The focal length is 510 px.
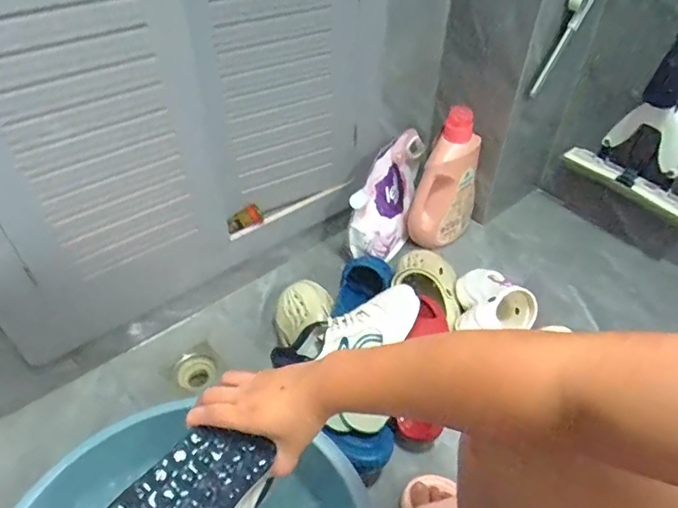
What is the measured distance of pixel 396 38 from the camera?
112.1 cm

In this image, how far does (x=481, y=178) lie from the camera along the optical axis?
123.3 centimetres

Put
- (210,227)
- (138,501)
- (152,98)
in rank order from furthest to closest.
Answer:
(210,227), (152,98), (138,501)

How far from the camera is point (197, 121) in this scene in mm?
835

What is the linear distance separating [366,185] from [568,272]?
518 mm

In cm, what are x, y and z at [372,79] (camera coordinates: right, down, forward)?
(7.1, -36.7, 106.6)

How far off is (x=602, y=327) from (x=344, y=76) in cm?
79.9

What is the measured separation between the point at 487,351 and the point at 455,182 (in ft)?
2.674

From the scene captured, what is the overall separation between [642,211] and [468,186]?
421 millimetres

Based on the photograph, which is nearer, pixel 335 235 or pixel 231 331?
pixel 231 331

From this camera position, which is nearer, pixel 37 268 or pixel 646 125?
pixel 37 268

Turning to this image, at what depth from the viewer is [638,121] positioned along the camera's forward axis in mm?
1050

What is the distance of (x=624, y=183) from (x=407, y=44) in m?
0.596

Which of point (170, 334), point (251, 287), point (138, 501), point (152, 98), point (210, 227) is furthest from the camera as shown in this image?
point (251, 287)

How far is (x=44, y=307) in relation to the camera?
822 millimetres

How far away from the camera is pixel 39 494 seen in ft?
2.168

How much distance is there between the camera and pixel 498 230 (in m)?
1.246

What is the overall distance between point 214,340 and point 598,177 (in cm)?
95.9

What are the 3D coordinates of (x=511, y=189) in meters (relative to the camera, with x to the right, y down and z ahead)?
(0.450, -0.169, 1.301)

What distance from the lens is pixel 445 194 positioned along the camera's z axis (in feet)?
3.638

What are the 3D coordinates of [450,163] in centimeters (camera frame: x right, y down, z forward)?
(24.0, -19.4, 107.6)

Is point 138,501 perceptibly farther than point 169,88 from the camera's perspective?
No

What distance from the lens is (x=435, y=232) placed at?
3.865 feet
